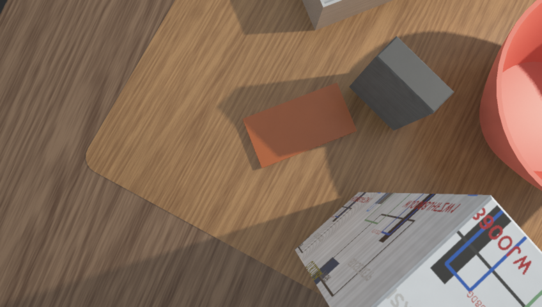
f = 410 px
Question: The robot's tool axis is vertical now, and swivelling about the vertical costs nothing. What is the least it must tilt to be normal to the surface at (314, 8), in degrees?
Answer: 90°.

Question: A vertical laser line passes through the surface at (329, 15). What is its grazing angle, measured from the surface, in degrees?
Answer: 0°.

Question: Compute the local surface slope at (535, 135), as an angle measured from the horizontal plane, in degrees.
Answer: 0°.

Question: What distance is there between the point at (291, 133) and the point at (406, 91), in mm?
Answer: 79 millimetres.

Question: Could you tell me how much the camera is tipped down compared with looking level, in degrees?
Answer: 85°.

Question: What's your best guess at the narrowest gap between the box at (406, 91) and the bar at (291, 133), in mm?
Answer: 7 millimetres.

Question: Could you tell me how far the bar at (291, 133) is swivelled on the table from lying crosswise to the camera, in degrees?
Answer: 22°.

